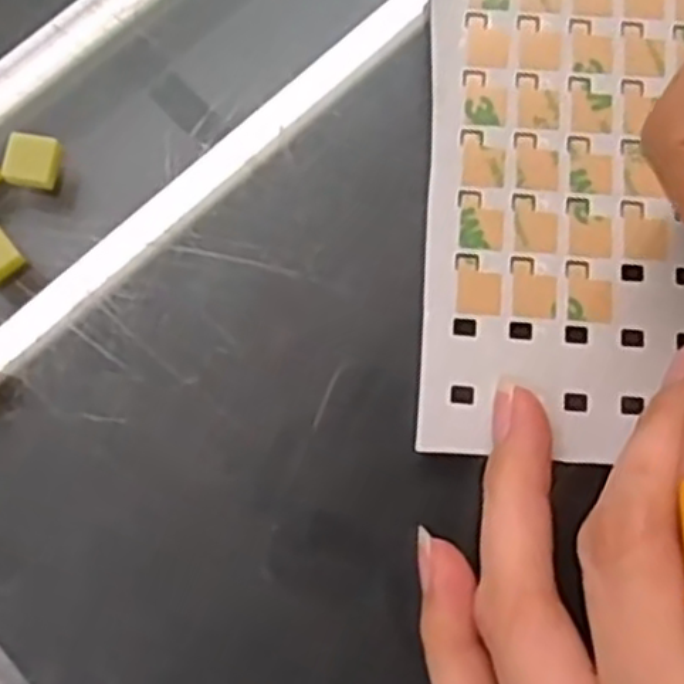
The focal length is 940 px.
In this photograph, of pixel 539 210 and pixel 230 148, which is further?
pixel 230 148

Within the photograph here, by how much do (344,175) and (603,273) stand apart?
2.230 feet

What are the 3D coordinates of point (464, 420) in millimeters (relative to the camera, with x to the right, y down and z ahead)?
(26, 16, 196)

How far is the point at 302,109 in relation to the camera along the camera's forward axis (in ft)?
2.761

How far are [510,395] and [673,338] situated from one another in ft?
0.131

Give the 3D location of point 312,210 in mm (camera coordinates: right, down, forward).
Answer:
(-27, -122, 867)

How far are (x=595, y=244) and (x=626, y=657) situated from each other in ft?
0.297

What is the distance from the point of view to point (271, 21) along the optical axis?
1.003 meters

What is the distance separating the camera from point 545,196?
20.7 cm

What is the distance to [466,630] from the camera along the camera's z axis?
0.582 ft

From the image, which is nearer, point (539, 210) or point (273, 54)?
point (539, 210)

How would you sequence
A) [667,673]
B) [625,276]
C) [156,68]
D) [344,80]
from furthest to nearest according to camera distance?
[156,68], [344,80], [625,276], [667,673]

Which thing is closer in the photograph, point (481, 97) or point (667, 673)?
point (667, 673)

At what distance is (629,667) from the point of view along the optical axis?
150 mm

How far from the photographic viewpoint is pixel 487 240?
0.671ft

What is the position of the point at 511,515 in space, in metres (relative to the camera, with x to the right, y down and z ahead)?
(0.032, 0.033, 0.177)

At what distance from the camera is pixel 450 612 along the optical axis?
0.179 metres

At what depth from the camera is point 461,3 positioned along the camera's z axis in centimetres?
21.7

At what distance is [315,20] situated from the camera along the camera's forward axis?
101.0cm

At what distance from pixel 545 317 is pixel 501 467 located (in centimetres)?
3.8

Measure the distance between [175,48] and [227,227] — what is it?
0.260 meters

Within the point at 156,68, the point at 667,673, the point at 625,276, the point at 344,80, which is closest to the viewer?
the point at 667,673
